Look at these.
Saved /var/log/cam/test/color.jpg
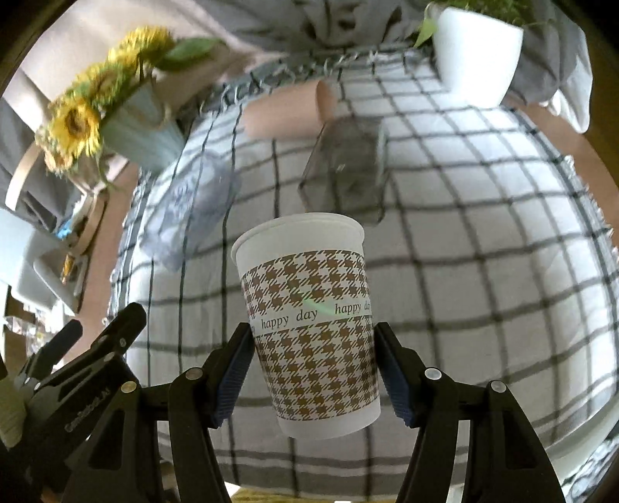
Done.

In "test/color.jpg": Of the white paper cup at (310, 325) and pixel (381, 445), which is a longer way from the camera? Pixel (381, 445)
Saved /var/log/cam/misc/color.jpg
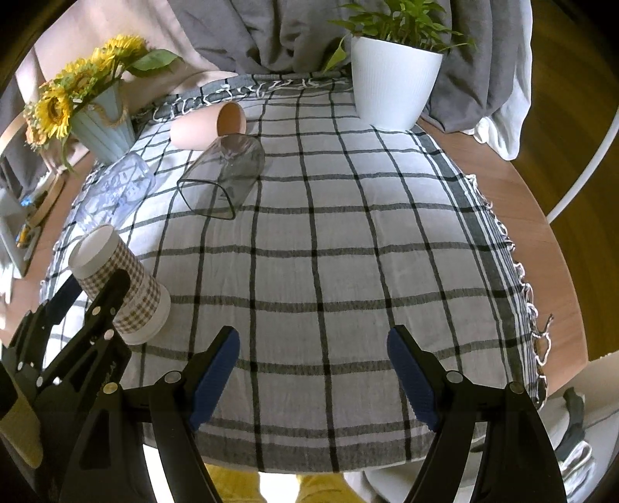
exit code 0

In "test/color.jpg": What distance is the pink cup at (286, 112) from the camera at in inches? ~9.1 in
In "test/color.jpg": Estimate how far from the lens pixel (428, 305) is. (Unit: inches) ~6.7 in
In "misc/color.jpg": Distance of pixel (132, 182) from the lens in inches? ~10.3 in
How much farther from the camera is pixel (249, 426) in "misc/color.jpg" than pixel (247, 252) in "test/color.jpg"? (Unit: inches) 2.1 in
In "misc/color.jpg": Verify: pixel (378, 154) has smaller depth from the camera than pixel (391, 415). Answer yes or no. No
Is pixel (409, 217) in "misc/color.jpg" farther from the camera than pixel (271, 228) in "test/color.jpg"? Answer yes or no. Yes
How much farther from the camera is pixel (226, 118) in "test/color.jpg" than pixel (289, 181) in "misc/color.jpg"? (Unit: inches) 2.2 in
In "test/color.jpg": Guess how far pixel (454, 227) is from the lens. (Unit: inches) ~7.3 in
